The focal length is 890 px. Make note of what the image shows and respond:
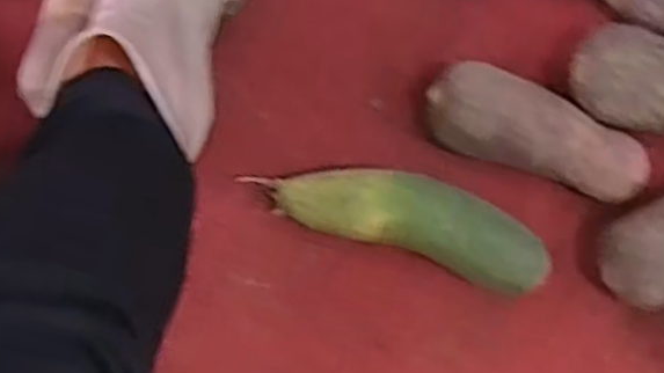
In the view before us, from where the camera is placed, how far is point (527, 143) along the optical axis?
2.148 ft

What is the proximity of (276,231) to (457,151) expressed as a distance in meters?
0.152

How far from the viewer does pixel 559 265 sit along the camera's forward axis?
68.3 cm

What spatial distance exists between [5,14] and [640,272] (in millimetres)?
532

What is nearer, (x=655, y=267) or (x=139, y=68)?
(x=139, y=68)

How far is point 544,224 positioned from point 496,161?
62 millimetres

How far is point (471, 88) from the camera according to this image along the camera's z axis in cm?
66.4

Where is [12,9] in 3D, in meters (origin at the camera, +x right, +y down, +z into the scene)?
(-0.266, -0.147, 0.726)

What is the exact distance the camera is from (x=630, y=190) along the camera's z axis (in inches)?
26.09

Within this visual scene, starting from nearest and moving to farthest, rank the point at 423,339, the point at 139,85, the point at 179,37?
the point at 139,85
the point at 179,37
the point at 423,339

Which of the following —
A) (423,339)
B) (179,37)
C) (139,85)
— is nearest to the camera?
(139,85)

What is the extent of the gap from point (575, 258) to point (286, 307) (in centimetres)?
22.2

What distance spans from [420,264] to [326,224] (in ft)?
0.265

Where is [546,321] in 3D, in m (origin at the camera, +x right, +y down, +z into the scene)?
(0.160, 0.101, 0.672)

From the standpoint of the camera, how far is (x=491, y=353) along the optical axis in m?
0.666

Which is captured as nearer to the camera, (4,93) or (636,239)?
(636,239)

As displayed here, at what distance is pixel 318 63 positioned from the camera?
74.8 cm

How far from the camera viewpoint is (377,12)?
2.540 feet

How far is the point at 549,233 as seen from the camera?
0.685 metres

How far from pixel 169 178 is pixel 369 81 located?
0.289m

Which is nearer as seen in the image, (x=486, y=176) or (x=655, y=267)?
(x=655, y=267)

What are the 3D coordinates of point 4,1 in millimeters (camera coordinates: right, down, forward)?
(-274, -154, 727)

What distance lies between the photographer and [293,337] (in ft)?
2.175
